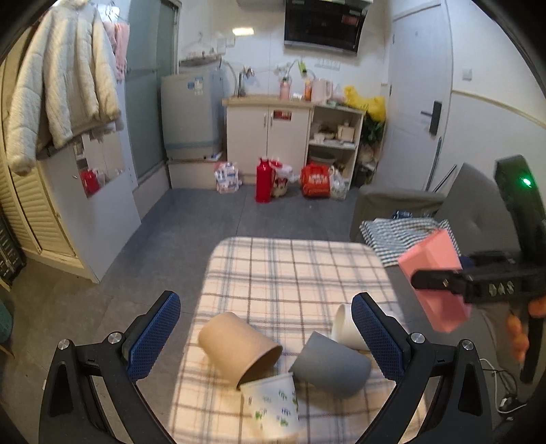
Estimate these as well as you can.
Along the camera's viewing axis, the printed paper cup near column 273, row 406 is 0.18m out.
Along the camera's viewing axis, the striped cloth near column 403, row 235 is 0.81m out.
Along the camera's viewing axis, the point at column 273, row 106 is 1.48m out.
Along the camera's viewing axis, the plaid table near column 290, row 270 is 0.43m out.
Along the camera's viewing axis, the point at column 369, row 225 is 0.88m out.
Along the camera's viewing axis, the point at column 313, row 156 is 1.80m out.
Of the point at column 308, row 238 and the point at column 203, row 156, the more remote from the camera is the point at column 203, row 156.
